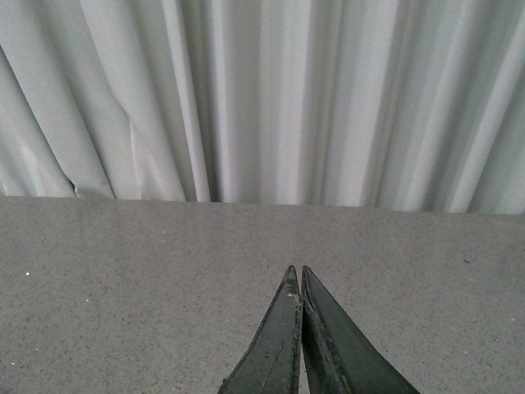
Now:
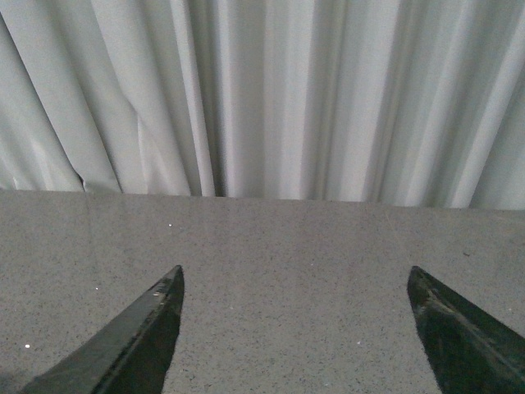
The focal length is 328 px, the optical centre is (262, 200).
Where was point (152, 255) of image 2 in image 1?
[145, 264]
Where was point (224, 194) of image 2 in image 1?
[219, 199]
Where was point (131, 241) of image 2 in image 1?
[124, 250]
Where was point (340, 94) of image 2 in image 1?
[338, 97]
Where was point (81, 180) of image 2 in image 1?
[73, 186]
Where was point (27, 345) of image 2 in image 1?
[13, 363]
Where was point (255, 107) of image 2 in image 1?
[250, 110]
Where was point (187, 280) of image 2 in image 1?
[181, 290]
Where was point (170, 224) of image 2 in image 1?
[164, 231]
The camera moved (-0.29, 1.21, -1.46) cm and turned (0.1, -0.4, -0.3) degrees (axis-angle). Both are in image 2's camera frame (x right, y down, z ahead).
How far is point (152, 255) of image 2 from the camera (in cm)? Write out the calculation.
Match in image 1: (145, 264)
Lens distortion: small
With the camera's turn undone = (145, 264) rotated by (-0.1, 0.4, 0.3) degrees = (147, 264)
Shift in y = 264 - 255 = 9 px, too small to triangulate
Depth by eye ≈ 53.6 cm
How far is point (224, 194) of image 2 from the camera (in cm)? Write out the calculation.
Match in image 1: (219, 199)
Lens distortion: small
With the camera's turn undone = (219, 199) rotated by (-0.1, 0.4, 0.3) degrees = (221, 199)
Shift in y = 199 - 194 = 5 px, too small to triangulate
Depth by eye ≈ 74.8 cm
